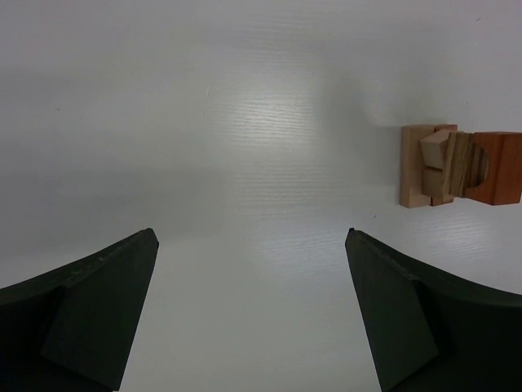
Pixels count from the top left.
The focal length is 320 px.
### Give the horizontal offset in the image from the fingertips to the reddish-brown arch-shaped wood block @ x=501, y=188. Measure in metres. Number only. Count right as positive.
+0.205

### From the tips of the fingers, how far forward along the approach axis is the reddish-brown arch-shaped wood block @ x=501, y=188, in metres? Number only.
0.091

